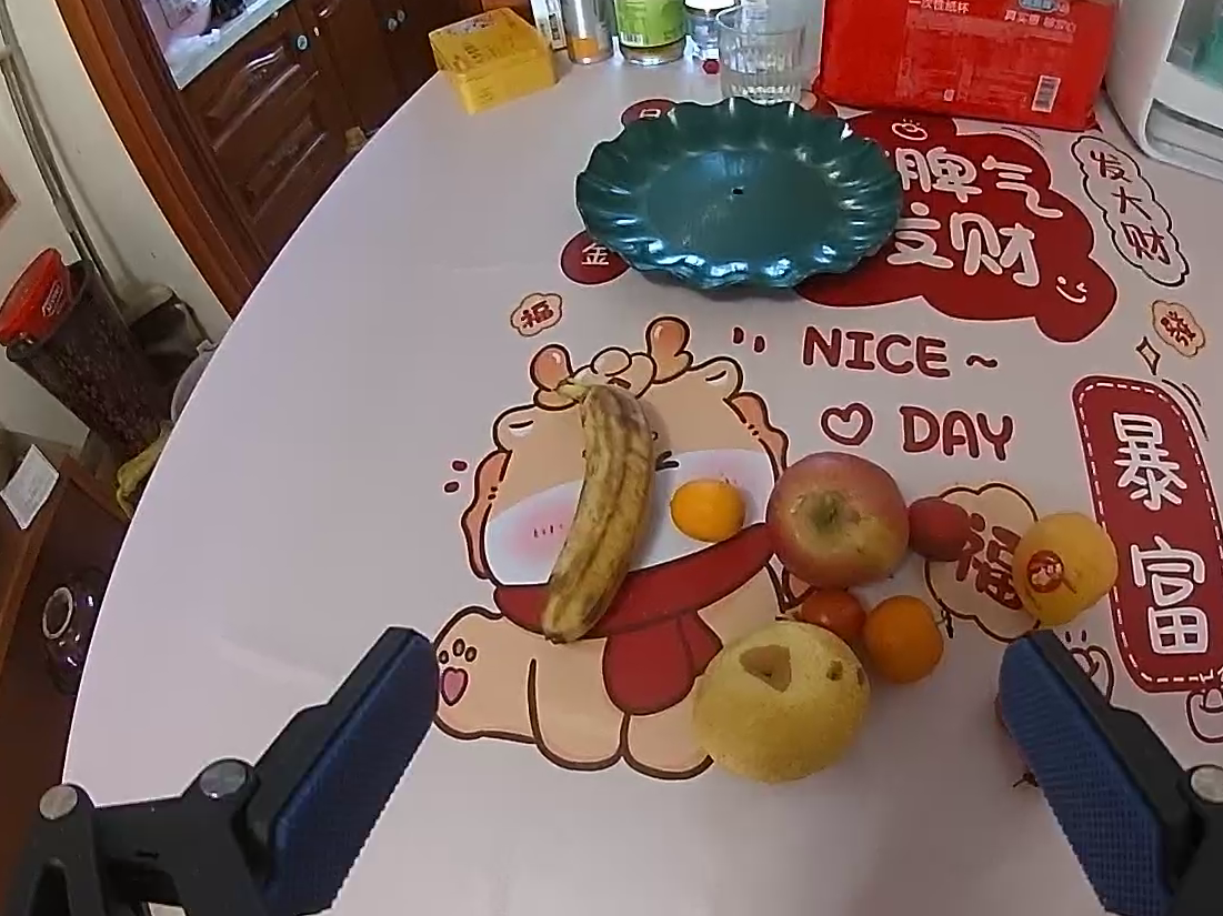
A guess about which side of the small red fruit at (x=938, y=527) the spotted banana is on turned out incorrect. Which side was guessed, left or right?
Right

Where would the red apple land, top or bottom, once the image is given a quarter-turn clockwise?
Bottom

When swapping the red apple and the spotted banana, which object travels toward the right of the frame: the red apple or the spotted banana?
The spotted banana

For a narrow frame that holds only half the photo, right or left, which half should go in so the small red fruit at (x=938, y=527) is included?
Right

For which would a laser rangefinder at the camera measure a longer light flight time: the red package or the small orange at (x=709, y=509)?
The red package

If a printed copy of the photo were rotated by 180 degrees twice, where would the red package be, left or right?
Right

